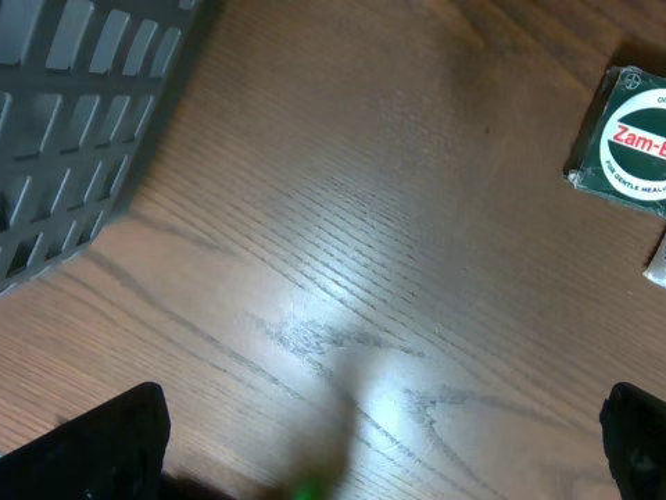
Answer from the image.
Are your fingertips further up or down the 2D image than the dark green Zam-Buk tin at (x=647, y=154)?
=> down
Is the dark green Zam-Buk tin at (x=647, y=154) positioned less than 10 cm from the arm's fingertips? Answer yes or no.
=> no
